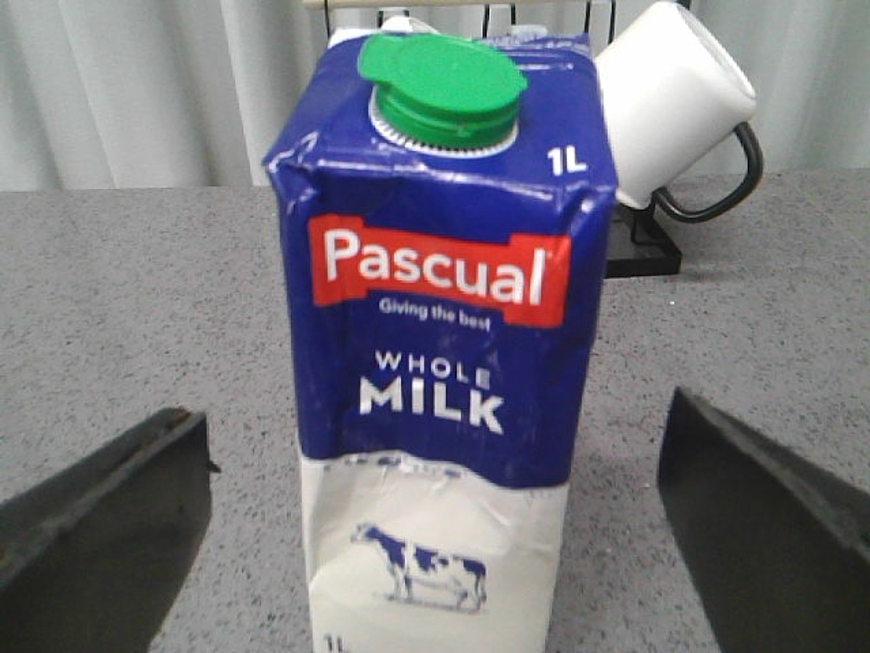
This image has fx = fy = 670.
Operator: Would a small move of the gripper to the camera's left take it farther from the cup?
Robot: yes
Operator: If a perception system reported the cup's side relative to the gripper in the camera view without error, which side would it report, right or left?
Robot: right
